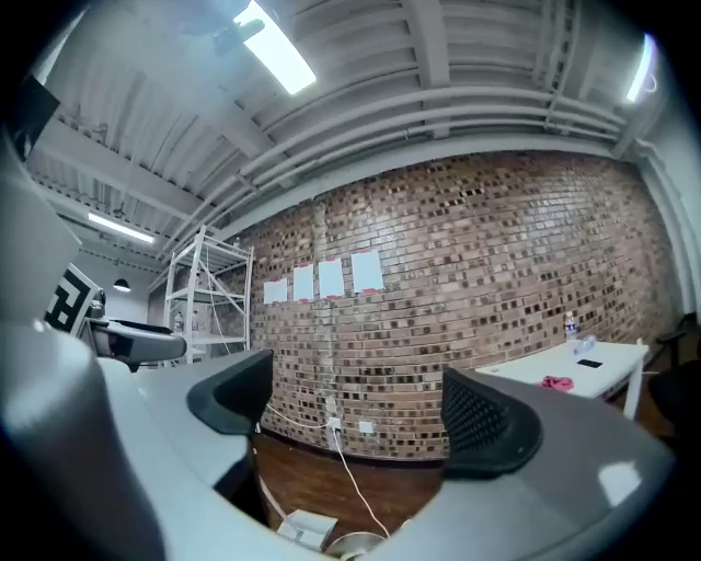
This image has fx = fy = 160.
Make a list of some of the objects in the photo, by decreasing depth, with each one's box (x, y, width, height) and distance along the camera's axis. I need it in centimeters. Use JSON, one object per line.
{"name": "white paper sheet", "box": [264, 278, 24, 26], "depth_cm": 146.6}
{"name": "white paper sheet", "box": [292, 263, 22, 39], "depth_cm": 138.6}
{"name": "white paper sheet", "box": [319, 257, 26, 42], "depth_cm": 128.1}
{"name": "white paper sheet", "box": [352, 250, 32, 44], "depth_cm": 118.5}
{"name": "white metal shelf", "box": [163, 226, 91, 138], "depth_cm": 115.8}

